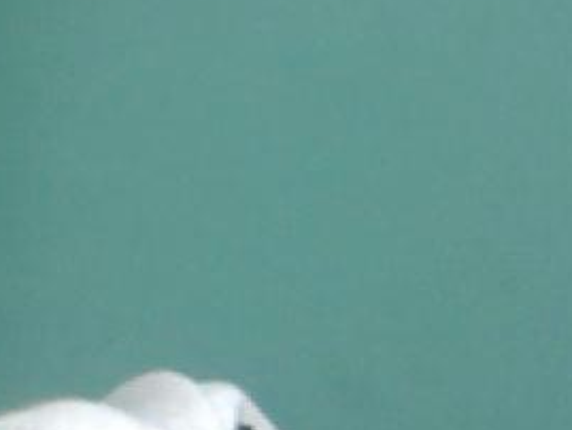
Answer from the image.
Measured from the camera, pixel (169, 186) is 28.4cm away.
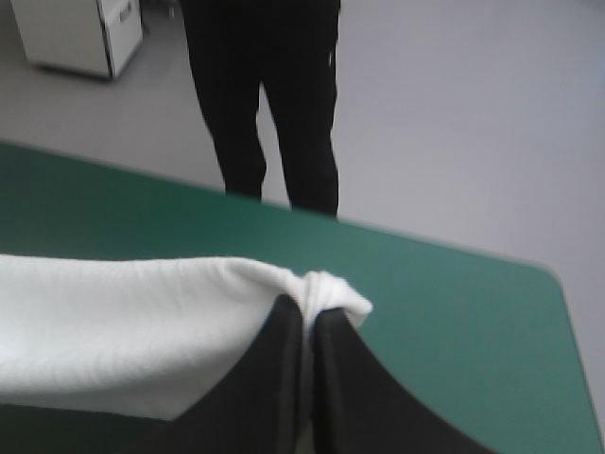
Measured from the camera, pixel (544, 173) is 217.3cm away.
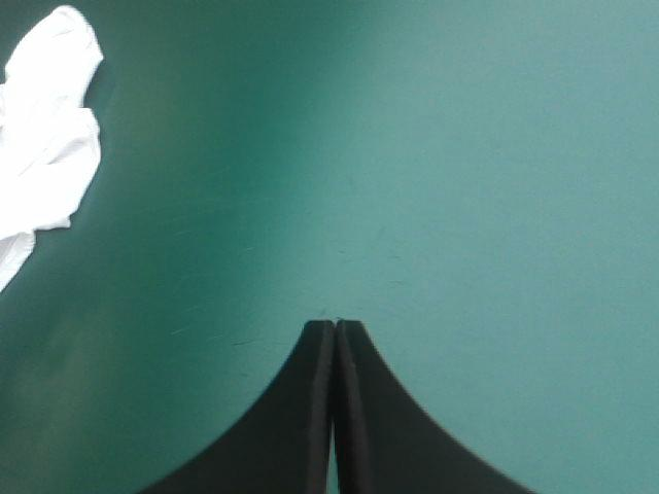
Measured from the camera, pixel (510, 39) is 47.7cm away.
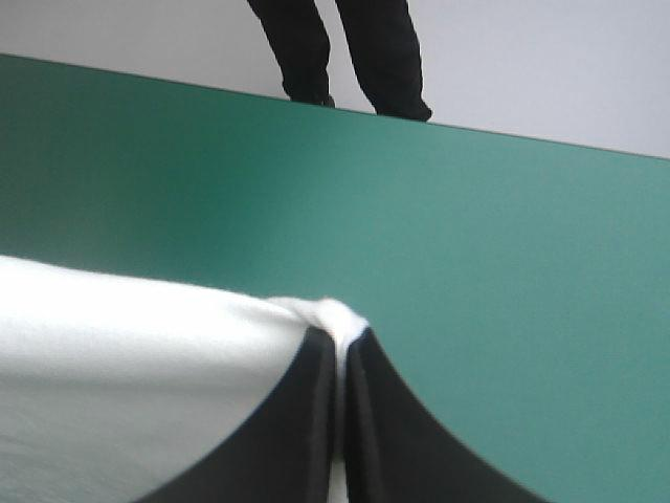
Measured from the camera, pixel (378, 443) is 7.3cm away.
